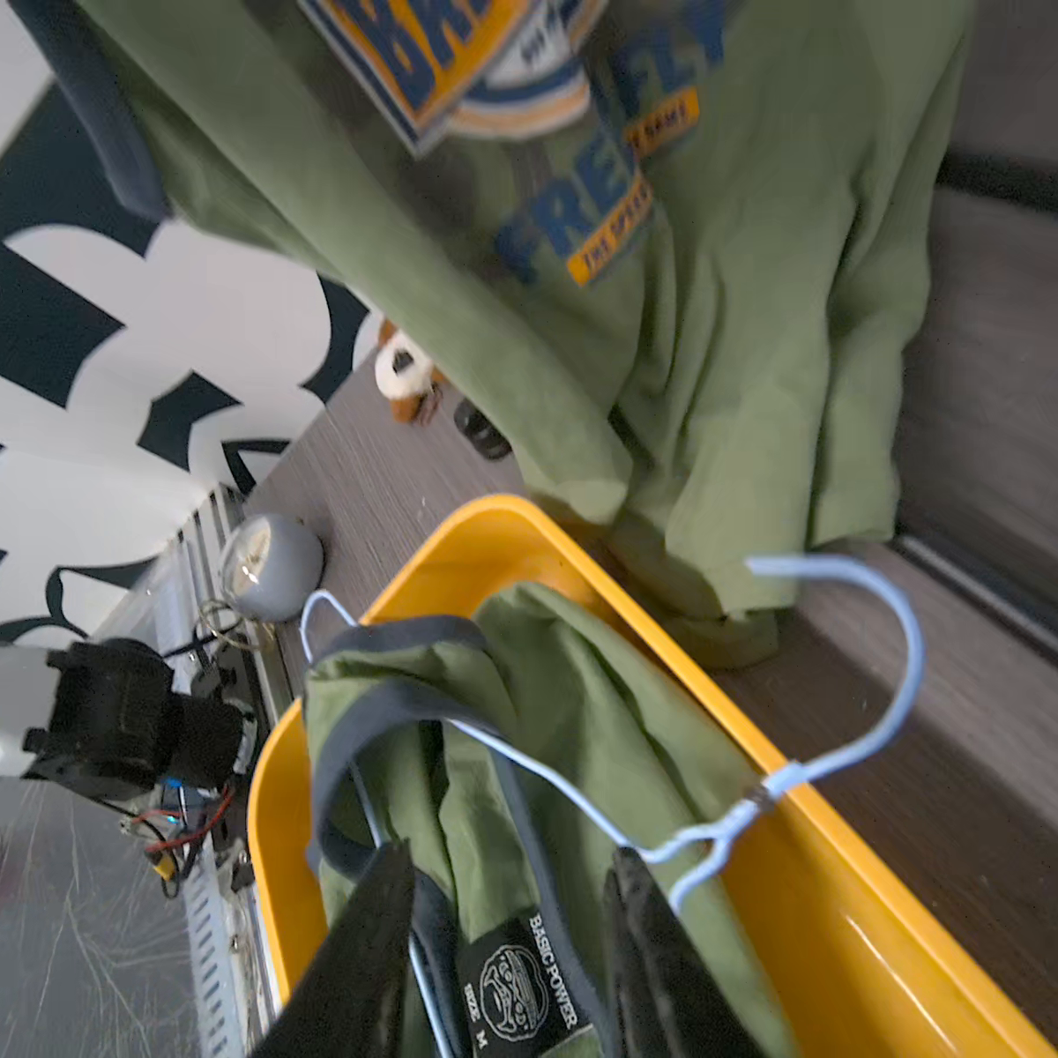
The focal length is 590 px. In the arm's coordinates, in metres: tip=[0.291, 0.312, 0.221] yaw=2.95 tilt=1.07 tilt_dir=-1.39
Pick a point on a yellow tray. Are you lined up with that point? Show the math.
Yellow tray: at (882, 986)
Going straight down, the gripper lands at: (799, 877)
Offset right in the picture ~ 0.022 m
Offset up in the picture ~ -0.033 m
Picture right, in the arm's axes = (cos(yaw), sin(yaw)) = (cos(2.95), sin(2.95)) = (-0.982, 0.190)
Picture up, in the arm's axes = (-sin(yaw), cos(yaw)) = (-0.190, -0.982)
Move = offset right * picture right + offset up * picture up = 0.022 * (-0.982, 0.190) + (-0.033) * (-0.190, -0.982) = (-0.015, 0.037) m
Goal = tip + move = (0.291, 0.312) + (-0.015, 0.037) = (0.276, 0.349) m
Length of the move = sqrt((-0.015)**2 + 0.037**2) = 0.040 m
Lined up (within 0.02 m)? 0.040 >= 0.02, so no
